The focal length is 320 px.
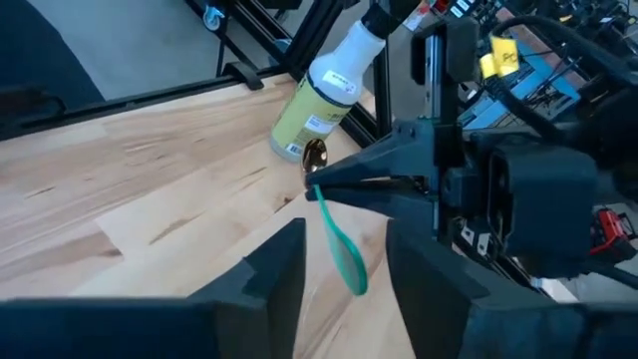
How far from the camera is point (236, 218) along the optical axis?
339 mm

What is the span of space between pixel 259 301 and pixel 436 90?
171 millimetres

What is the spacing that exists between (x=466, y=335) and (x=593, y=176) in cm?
11.2

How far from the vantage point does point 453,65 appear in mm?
168

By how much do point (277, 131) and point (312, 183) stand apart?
230 mm

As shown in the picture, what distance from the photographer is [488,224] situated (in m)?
0.17

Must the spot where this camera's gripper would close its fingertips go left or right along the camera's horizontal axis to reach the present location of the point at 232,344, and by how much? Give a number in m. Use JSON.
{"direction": "left", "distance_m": 0.021}

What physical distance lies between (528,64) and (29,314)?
6.731ft

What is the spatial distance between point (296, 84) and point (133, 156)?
1.060 ft

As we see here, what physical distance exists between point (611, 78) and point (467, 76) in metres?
0.11

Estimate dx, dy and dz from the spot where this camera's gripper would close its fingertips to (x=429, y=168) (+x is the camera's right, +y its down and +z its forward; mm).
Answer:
(52, -24, 72)

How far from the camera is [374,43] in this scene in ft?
1.10

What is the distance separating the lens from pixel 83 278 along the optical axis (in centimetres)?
23.7

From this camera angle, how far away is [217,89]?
447 millimetres

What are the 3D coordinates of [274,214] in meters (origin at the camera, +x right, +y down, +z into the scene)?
(-0.048, 0.042, 0.369)

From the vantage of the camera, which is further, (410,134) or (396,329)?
(396,329)

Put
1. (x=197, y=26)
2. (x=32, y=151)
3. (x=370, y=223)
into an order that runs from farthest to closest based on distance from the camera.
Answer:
(x=197, y=26)
(x=370, y=223)
(x=32, y=151)

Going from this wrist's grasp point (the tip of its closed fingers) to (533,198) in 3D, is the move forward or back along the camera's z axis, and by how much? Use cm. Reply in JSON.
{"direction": "forward", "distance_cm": 2.8}

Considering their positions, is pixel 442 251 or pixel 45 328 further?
pixel 442 251

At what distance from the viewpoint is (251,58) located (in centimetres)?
56.2

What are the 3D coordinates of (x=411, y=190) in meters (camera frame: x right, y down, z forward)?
(0.057, 0.008, 0.195)

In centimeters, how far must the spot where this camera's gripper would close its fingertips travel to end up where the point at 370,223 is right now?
34.8

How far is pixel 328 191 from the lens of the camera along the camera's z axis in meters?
0.20

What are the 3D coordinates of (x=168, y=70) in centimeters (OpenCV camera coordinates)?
(-69.6, -50.6, 151.7)

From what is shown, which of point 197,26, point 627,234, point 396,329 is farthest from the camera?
point 627,234

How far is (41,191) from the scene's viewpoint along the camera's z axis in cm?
25.6
